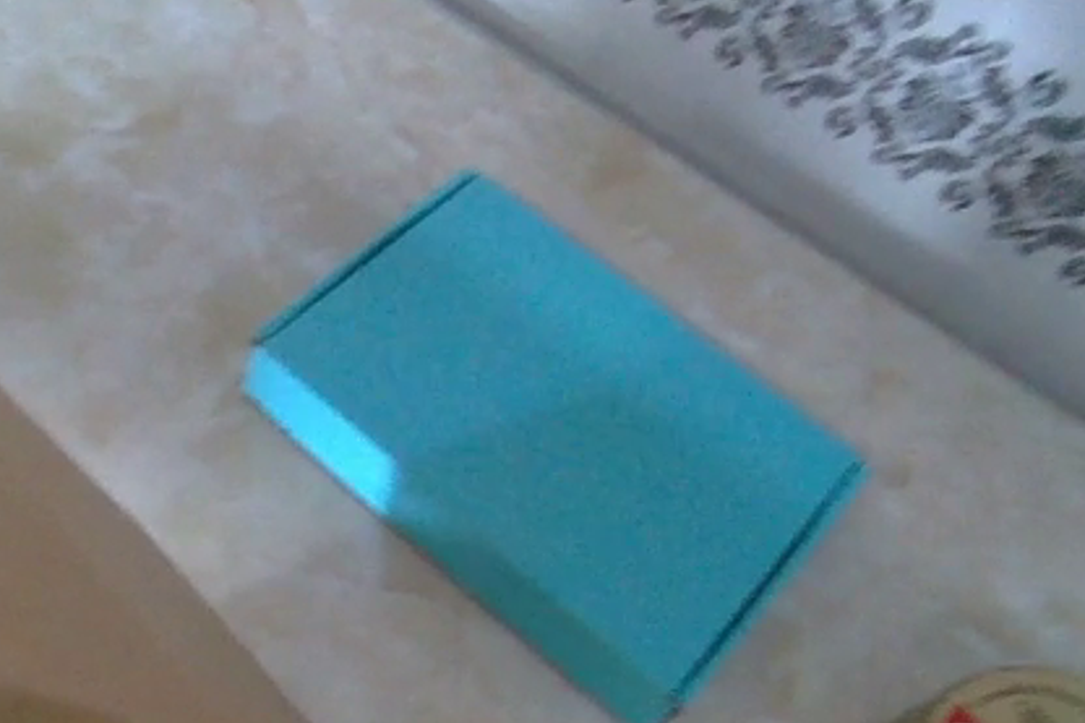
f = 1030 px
Range to the teal box at [611, 484] in mm? A rough figure will do. Digits only. 365
Before I go further, how long is the teal box at [611, 484] in mm? A rough figure will do. Digits only. 198
